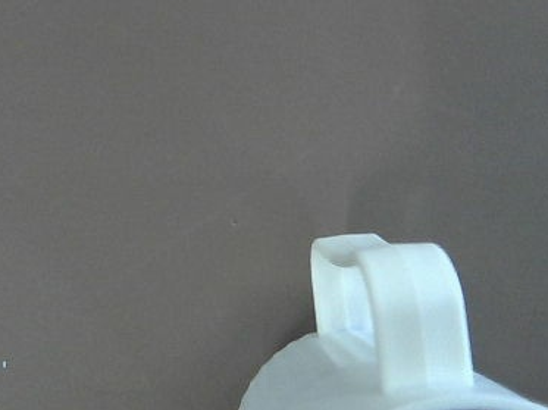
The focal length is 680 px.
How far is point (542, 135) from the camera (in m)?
0.225
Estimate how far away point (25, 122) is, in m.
0.227
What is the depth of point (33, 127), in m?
0.227
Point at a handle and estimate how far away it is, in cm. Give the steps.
Location: (394, 294)
Edge pixels: (385, 241), (397, 390)
Size in the image = sqrt((397 - 385)^2 + (390 - 241)^2) = 149 px
Physical size: about 3.7 cm
Distance = focal length * physical size / size in the image = 680 * 3.7 / 149 = 16.9 cm
